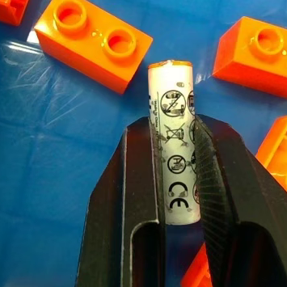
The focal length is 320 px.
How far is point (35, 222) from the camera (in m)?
0.098
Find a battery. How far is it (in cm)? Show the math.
Position in the image: (175, 147)
Edges: (169, 60), (178, 225)
Span in pixels = √((178 − 169)² + (225 − 60)²) = 165 px
Actual span ≈ 4.9 cm
Depth = focal length × actual span / span in pixels = 320 × 4.9 / 165 = 9.5 cm
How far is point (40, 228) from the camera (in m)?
0.098
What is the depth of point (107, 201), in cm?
6.5
